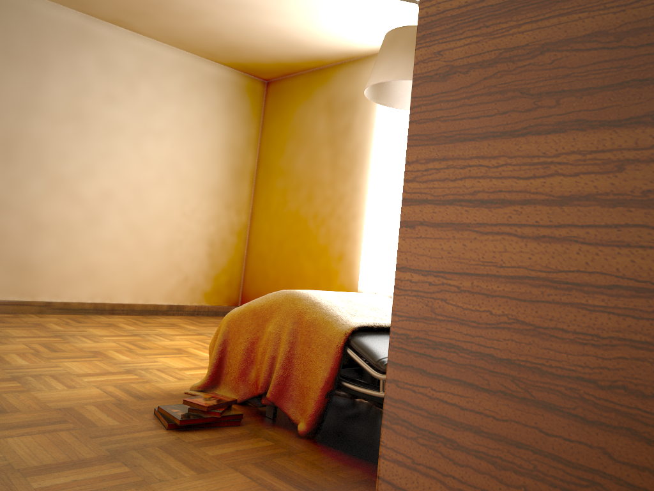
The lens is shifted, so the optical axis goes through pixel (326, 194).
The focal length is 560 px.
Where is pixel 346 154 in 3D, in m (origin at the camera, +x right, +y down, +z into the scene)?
(0.17, -0.35, 4.97)

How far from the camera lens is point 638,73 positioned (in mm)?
187

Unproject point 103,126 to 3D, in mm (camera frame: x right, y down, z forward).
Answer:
(-1904, -583, 4811)

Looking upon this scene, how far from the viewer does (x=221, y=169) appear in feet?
18.4

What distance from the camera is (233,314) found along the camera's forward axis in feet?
8.34

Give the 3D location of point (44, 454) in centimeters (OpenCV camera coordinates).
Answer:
(-82, 76, 164)

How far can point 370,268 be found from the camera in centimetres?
443

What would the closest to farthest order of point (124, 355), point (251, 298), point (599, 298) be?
point (599, 298)
point (124, 355)
point (251, 298)

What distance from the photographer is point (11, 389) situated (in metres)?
2.28

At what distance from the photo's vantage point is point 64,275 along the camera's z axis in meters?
4.58

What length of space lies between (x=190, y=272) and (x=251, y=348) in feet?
10.2

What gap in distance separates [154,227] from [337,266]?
5.61 feet

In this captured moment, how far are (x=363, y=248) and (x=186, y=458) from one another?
293 cm

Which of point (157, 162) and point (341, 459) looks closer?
point (341, 459)

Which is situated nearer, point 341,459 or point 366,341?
point 341,459

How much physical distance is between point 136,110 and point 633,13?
5196 millimetres

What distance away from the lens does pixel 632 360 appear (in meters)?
0.17

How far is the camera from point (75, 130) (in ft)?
15.3

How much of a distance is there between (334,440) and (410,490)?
78.5 inches

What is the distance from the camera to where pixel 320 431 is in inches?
84.3

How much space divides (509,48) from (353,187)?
4.62 meters

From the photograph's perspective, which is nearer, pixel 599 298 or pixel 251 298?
pixel 599 298

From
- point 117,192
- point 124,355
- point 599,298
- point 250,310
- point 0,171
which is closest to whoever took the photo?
point 599,298
